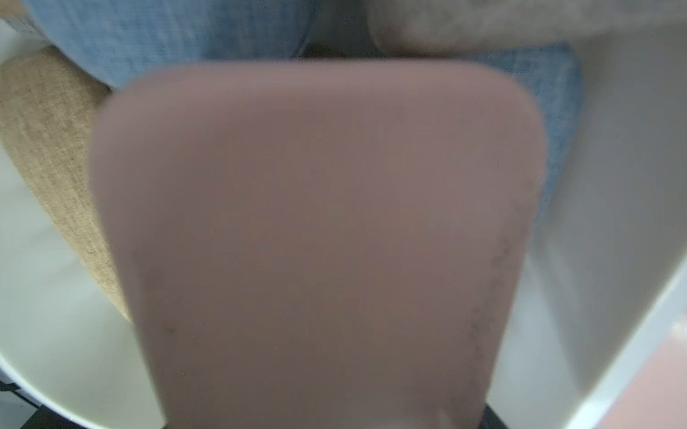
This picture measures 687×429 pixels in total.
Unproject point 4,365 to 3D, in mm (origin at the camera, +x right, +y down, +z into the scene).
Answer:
(-158, 66, 134)

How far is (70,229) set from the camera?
0.447 ft

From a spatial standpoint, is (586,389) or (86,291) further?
(86,291)

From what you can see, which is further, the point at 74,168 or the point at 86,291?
the point at 86,291

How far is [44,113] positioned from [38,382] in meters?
0.12

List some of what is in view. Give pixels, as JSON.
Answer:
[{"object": "flat pink case", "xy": [314, 248]}]

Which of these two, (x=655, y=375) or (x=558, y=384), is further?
(x=655, y=375)

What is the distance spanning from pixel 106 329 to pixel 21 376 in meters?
0.04

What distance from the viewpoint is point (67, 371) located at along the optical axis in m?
0.16

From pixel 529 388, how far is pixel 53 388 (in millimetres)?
223

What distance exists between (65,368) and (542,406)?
8.85 inches

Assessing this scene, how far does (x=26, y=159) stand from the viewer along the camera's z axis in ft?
0.41

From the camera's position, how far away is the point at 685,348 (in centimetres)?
12.7

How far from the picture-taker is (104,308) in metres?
0.18

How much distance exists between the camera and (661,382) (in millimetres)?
136

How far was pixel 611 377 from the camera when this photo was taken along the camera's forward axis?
0.09m

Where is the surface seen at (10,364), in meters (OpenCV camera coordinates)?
(-0.156, 0.066, 0.135)

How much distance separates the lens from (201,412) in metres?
0.06
